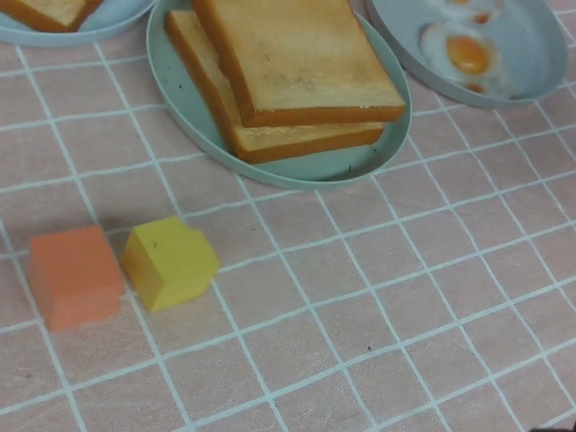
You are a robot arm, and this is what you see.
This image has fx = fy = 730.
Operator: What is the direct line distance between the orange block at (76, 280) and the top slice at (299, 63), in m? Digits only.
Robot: 0.208
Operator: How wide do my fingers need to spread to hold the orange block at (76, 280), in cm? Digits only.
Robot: 4.5
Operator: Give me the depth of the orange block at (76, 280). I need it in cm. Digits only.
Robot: 34.8
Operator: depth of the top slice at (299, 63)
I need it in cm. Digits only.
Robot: 45.9
